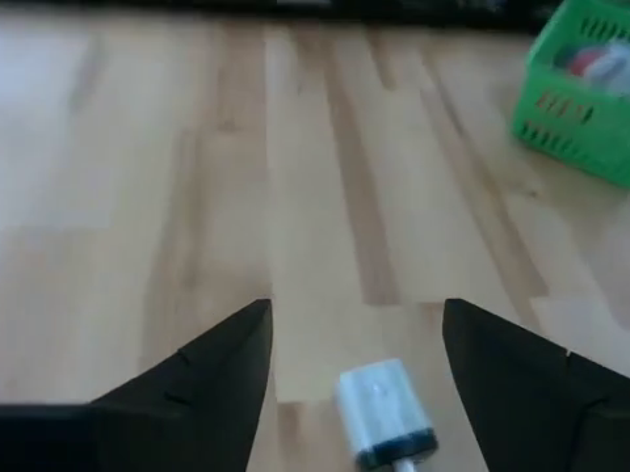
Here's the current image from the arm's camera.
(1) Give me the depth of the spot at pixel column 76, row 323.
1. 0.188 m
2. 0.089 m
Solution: 1. 0.188 m
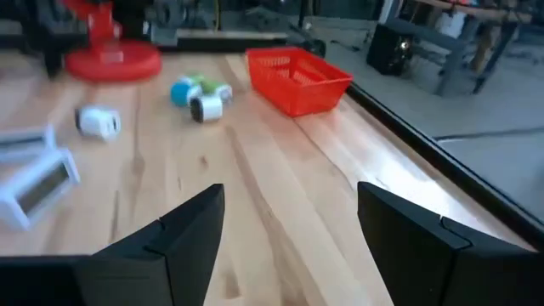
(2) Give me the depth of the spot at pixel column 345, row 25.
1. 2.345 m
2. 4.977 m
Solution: 2. 4.977 m
